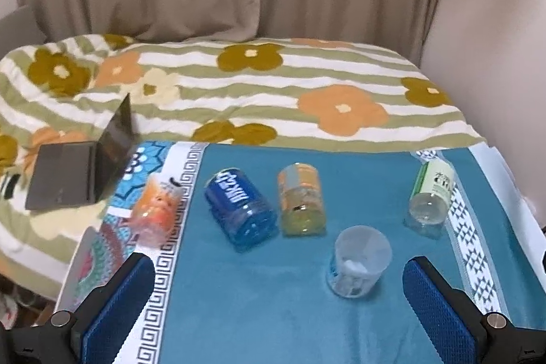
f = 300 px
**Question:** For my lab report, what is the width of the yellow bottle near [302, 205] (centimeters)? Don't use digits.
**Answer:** five centimetres

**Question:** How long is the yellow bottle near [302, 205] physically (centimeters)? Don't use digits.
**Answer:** ten centimetres

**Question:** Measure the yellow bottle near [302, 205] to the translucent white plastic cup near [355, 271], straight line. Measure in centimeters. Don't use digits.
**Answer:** eleven centimetres

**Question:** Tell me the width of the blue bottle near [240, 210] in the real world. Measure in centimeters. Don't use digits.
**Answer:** seven centimetres

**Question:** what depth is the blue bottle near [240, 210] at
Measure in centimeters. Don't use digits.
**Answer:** thirty-four centimetres

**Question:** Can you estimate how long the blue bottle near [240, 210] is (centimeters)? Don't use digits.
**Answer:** ten centimetres

